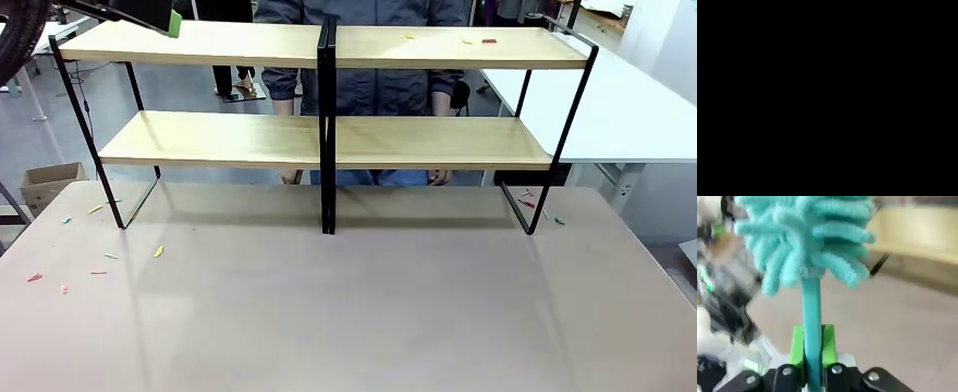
What is the distance between the surface at 843,362 and the surface at 807,311, measured point to point? Answer in a sentence. A string stretched from the surface at 843,362 to the surface at 807,311 would measure 3.2 centimeters.
What's the z-distance of the surface at 699,330 from the camera? Answer in a sentence. The distance between the lens and the surface at 699,330 is 78.2 centimeters.
From this vantage point, how far off is the teal duster near 805,207? Answer in a sentence. The scene depth at the teal duster near 805,207 is 8.6 centimeters.
In terms of distance from the camera, by what margin does the surface at 916,218 exceed the surface at 807,311? Answer in a sentence. Compared with the surface at 807,311, the surface at 916,218 is farther from the lens by 45.5 centimeters.
How far does the camera sit from the surface at 790,291? Answer in a sentence. In this image, the depth of the surface at 790,291 is roughly 100.0 centimeters.
delta depth the surface at 725,326 vs the surface at 843,362? Answer in a sentence. The camera's distance to the surface at 725,326 is greater than its distance to the surface at 843,362 by 231.8 centimeters.
